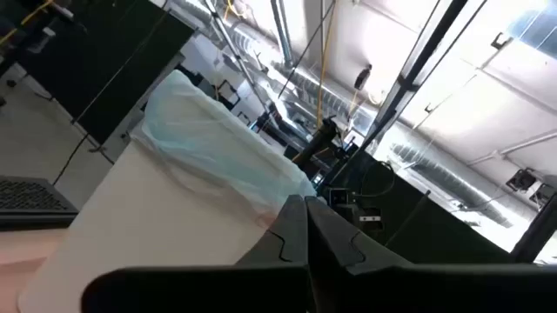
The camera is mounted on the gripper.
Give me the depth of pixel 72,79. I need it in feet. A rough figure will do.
Around 10 ft.
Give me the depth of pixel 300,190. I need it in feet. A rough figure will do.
Around 1 ft.
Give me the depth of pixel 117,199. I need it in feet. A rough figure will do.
Around 1 ft.
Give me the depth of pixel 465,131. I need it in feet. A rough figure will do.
Around 10 ft.
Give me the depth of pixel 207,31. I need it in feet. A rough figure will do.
Around 14 ft.
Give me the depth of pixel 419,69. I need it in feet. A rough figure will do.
Around 8 ft.
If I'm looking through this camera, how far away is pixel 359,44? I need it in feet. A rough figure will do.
About 10 ft.
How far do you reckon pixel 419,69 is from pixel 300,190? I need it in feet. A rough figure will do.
8 ft
